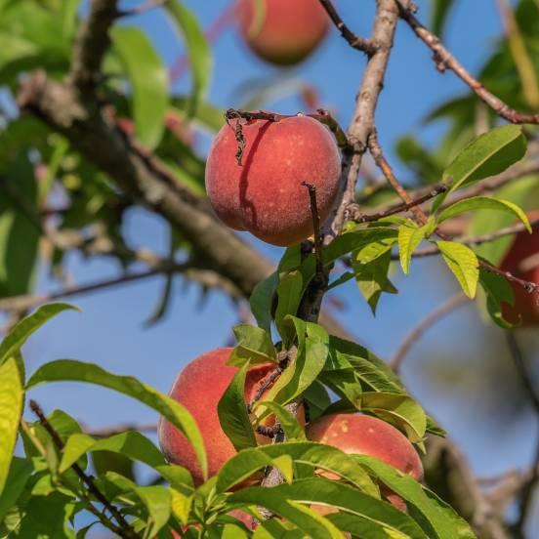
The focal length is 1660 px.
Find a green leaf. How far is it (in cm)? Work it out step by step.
Location: (126, 389)
Edge pixels: (46, 363), (202, 439)
Span in pixels = sqrt((202 - 46)**2 + (439 - 363)**2) = 174 px
True span ~ 7.7 cm
Depth = focal length * true span / span in pixels = 1660 * 7.7 / 174 = 73.5 cm
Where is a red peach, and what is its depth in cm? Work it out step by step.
Location: (204, 410)
Edge pixels: (186, 467), (232, 349)
Span in pixels = sqrt((232 - 186)**2 + (467 - 349)**2) = 127 px
True span ~ 6.4 cm
Depth = focal length * true span / span in pixels = 1660 * 6.4 / 127 = 83.7 cm
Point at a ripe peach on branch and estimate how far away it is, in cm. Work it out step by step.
Location: (272, 175)
Edge pixels: (208, 192), (340, 157)
Span in pixels = sqrt((340 - 208)**2 + (192 - 157)**2) = 137 px
True span ~ 6.9 cm
Depth = focal length * true span / span in pixels = 1660 * 6.9 / 137 = 83.6 cm
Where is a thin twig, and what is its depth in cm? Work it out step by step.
Location: (279, 117)
Edge pixels: (227, 110), (345, 133)
Span in pixels = sqrt((345 - 227)**2 + (133 - 110)**2) = 120 px
True span ~ 6.4 cm
Depth = focal length * true span / span in pixels = 1660 * 6.4 / 120 = 88.5 cm
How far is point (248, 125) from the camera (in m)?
0.86
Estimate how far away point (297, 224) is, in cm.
83.6
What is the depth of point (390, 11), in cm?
97.0
